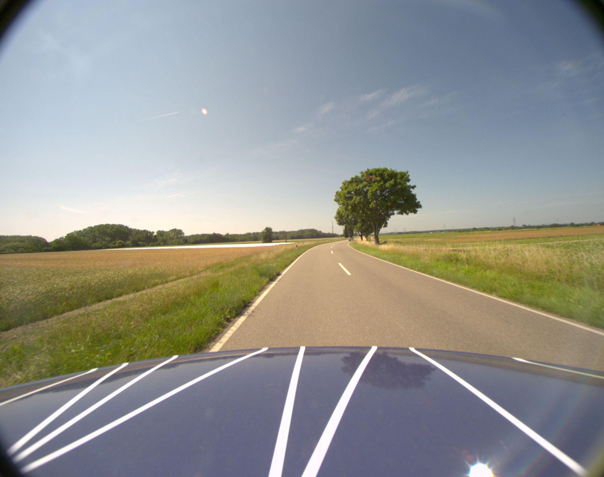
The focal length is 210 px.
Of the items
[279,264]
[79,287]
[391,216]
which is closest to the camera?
[79,287]

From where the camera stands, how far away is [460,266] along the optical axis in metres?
9.17

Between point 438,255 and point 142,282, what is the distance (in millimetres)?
15475

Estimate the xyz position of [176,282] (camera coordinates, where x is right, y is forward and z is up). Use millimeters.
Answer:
(-7462, 12536, -2486)

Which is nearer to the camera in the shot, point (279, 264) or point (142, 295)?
point (142, 295)

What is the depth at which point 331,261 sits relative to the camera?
562 inches

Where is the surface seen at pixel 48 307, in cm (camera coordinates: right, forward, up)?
(-899, 749, -234)

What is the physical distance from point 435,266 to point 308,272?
224 inches

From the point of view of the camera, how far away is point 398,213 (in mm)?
30582

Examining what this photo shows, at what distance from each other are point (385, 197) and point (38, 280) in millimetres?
30619

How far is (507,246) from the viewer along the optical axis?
31965mm

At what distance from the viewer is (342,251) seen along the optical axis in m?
23.9

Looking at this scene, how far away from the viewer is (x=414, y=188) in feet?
85.2

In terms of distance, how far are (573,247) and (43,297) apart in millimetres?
44516

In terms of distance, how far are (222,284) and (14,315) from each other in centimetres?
583

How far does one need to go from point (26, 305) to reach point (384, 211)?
1141 inches

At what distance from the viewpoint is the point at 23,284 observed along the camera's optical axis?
10937mm

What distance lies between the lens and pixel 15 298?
718 centimetres

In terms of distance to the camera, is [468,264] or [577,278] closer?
[577,278]

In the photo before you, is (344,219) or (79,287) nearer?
(79,287)

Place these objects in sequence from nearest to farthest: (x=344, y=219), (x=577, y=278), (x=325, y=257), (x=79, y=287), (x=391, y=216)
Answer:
(x=577, y=278) < (x=79, y=287) < (x=325, y=257) < (x=391, y=216) < (x=344, y=219)

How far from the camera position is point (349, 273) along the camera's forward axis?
31.5ft

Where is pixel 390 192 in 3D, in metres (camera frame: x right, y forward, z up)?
(10.21, 24.88, 5.61)
